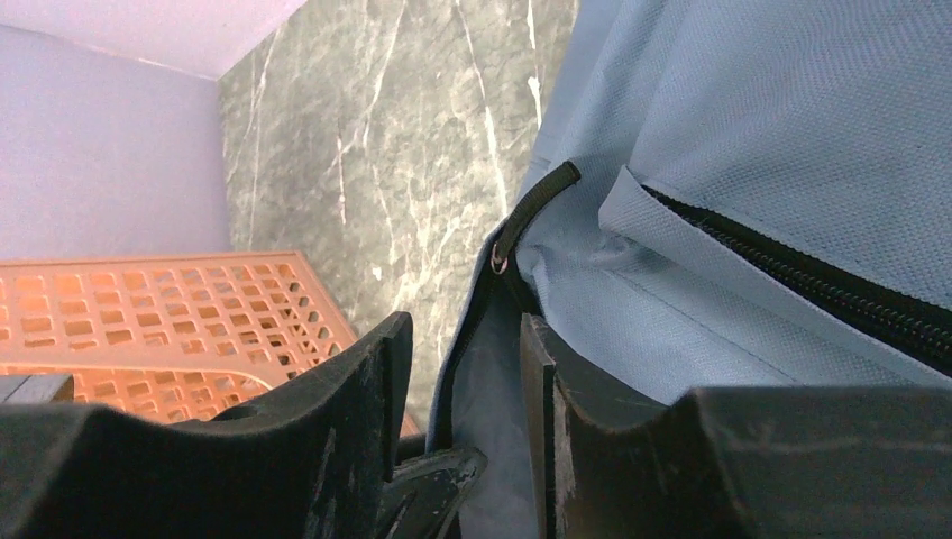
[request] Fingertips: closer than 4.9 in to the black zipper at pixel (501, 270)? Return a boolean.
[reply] true
